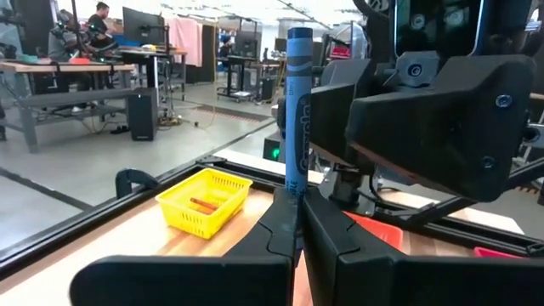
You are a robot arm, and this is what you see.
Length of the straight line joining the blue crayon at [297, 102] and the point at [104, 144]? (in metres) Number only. 3.60
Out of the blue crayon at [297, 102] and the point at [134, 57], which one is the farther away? point at [134, 57]
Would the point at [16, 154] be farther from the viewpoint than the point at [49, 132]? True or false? false
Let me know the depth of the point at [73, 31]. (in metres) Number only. 3.13
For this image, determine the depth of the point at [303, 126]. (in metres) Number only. 0.10
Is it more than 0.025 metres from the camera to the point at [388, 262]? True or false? true
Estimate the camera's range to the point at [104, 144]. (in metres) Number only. 3.13
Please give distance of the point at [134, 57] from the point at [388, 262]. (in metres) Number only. 4.40
